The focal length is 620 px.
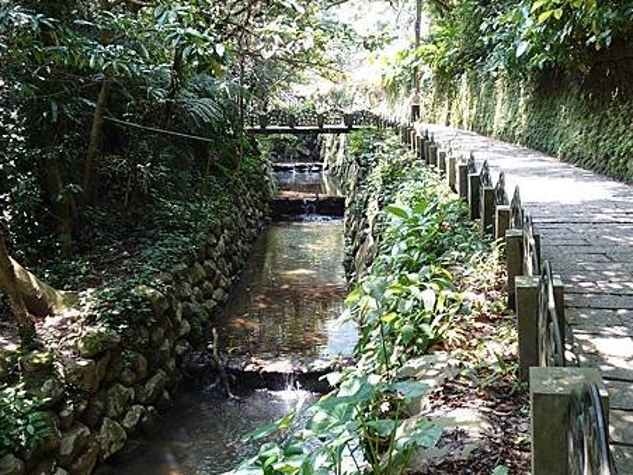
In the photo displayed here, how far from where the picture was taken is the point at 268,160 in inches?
907

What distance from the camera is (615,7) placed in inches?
307

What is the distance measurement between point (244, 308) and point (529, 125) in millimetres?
8192

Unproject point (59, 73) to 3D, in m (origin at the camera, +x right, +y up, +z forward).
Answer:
(-2.70, 1.72, 6.51)

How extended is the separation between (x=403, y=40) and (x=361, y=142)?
39.5 ft

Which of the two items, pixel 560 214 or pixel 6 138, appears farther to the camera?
pixel 6 138

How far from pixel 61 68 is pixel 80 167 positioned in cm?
209

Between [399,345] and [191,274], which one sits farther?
[191,274]

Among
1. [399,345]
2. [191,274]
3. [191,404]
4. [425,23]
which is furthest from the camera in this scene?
[425,23]

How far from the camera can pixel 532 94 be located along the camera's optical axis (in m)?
14.3

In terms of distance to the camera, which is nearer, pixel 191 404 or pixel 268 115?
pixel 191 404

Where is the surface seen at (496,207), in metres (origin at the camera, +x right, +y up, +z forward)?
(1.64, 0.28, 5.69)

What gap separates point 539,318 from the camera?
2931mm

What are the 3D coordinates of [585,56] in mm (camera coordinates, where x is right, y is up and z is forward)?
(4428, 2964, 10178)

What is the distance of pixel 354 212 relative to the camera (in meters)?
14.8

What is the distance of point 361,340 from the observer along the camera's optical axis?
5.31 m

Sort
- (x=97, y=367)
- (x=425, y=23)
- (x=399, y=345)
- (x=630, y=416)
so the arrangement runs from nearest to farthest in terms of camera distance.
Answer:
(x=630, y=416) → (x=399, y=345) → (x=97, y=367) → (x=425, y=23)

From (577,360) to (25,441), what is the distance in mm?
4298

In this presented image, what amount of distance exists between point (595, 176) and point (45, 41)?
26.6ft

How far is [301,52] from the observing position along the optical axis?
10.7 metres

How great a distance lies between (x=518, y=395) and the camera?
3326mm

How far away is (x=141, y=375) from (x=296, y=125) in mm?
13657

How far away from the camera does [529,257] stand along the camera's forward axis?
359cm
